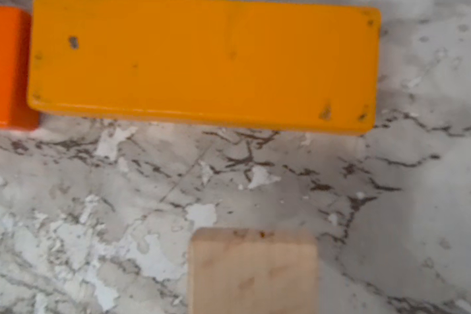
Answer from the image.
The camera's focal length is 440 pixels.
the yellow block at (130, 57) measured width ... 29 mm
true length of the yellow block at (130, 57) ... 86 mm
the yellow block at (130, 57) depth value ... 111 mm
